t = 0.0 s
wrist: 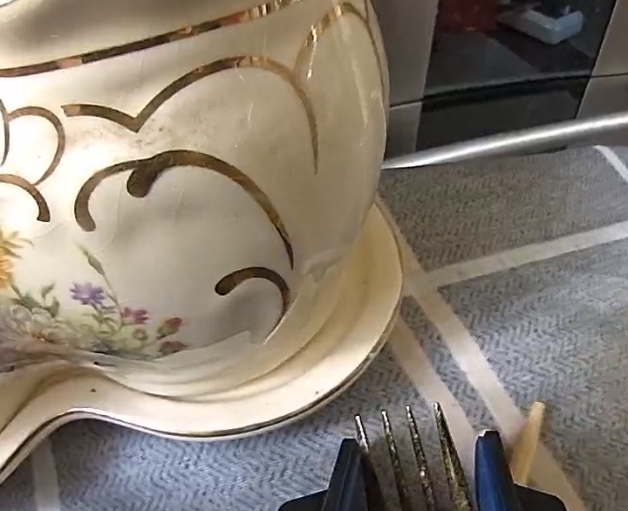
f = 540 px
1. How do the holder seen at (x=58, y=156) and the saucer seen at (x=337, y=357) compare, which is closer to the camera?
the holder
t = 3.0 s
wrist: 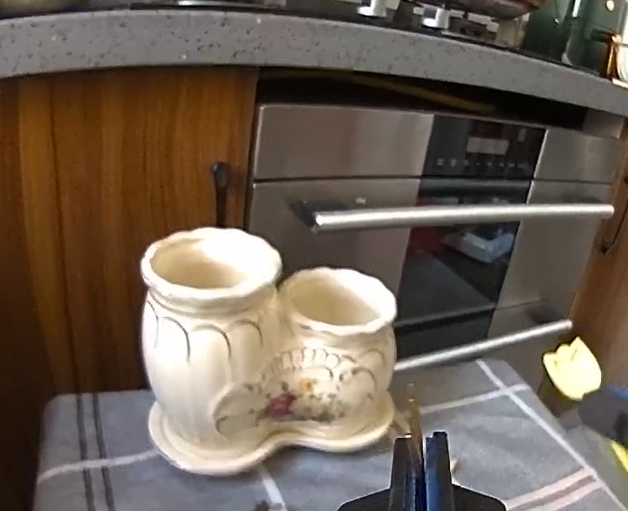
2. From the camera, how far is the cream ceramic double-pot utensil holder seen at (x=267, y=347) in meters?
0.32 metres
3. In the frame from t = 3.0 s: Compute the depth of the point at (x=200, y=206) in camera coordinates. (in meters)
0.51 metres
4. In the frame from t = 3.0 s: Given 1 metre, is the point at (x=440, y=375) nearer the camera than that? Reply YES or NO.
YES
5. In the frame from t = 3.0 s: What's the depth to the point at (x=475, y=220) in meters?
0.61 metres
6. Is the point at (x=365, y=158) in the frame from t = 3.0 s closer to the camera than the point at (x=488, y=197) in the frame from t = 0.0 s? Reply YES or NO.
NO
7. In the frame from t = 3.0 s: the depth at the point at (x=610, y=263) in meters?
0.87 metres
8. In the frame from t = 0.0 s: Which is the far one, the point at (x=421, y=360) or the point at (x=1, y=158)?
the point at (x=421, y=360)
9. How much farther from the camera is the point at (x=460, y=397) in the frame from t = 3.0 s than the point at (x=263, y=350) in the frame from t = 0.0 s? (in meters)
0.35 metres
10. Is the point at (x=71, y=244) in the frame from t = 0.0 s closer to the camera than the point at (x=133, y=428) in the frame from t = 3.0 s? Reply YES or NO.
YES
